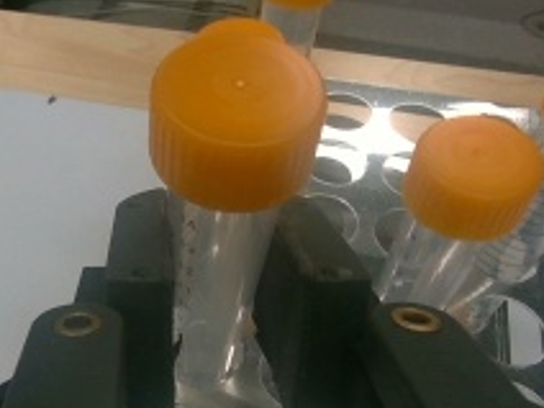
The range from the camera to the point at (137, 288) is 7.1 centimeters.
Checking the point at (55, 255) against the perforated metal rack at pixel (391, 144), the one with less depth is the perforated metal rack at pixel (391, 144).
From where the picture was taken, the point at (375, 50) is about 152.9 centimeters away.
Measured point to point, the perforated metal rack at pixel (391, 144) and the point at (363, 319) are 11.4 centimeters apart.
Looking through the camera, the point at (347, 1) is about 167.1 centimeters away.
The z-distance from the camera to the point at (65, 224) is 23.9 centimeters.
